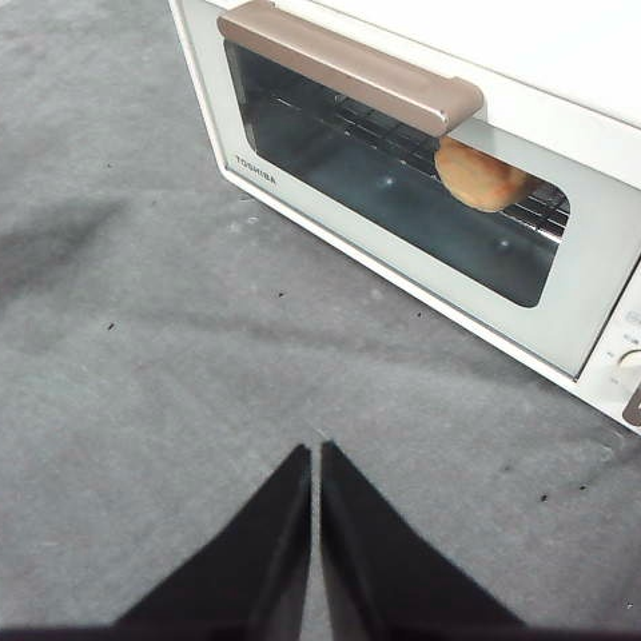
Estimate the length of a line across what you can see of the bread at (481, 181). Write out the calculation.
True size ≈ 4.7 cm
Edges: (436, 161), (521, 199)
Size in the image = √((521 − 436)² + (199 − 161)²) = 93 px
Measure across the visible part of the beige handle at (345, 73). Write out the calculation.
True size ≈ 2.5 cm
Edges: (338, 91), (358, 42)
Size in the image = √((358 − 338)² + (91 − 42)²) = 53 px
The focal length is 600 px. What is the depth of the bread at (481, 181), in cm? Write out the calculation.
Depth = focal length × true size ÷ size in the image = 600 × 4.7 ÷ 93 = 30.3 cm
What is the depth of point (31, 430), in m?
0.393
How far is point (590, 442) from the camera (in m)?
0.354
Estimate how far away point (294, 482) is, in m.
0.102
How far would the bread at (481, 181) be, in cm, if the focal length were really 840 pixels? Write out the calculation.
Depth = focal length × true size ÷ size in the image = 840 × 4.7 ÷ 93 = 42.5 cm
